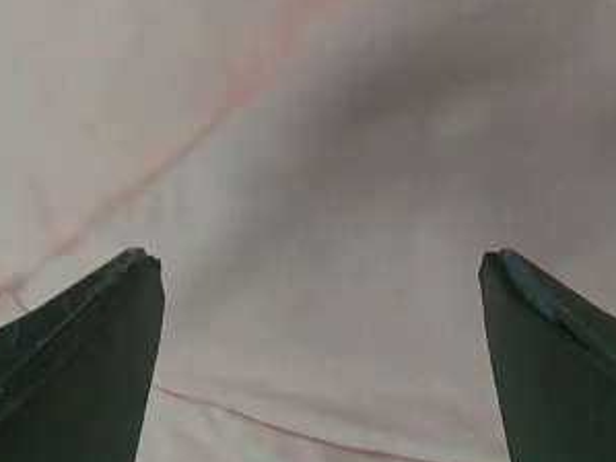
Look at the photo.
Q: Estimate depth: the surface at (610, 170). (in inches)
A: 7.7 in
Q: Estimate depth: the surface at (196, 21). (in inches)
A: 8.2 in
Q: Estimate depth: the surface at (396, 442). (in inches)
A: 9.8 in
